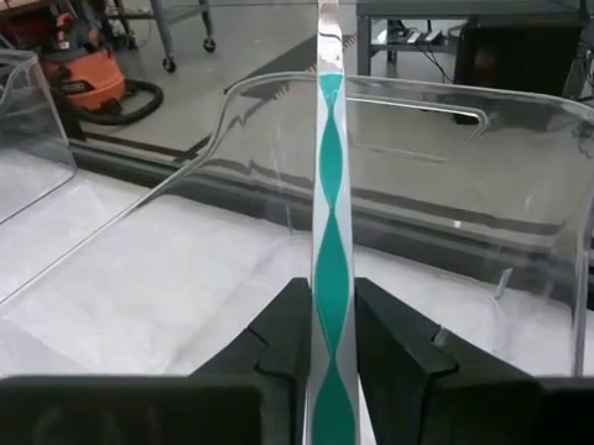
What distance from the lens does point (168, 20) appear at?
3.180 metres

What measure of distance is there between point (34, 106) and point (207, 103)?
8.153 ft

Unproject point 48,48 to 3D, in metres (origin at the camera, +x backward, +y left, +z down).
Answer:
(-2.574, 1.633, -1.143)

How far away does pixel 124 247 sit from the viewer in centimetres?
28.6

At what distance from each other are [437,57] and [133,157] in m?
2.756

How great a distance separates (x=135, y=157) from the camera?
0.363 metres

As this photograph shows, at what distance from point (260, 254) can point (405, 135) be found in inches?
4.62

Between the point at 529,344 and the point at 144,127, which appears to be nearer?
the point at 529,344

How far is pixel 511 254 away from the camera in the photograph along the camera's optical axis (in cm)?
22.9

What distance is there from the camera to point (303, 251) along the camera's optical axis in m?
0.261

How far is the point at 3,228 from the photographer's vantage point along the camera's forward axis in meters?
0.318

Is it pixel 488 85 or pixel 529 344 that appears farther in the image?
pixel 488 85

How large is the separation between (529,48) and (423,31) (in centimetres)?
89.9

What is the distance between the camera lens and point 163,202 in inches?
12.87

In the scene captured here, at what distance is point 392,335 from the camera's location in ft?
0.236

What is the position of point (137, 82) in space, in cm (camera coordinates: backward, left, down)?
(-297.0, 119.7, -105.5)

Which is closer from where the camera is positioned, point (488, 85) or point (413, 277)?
point (413, 277)
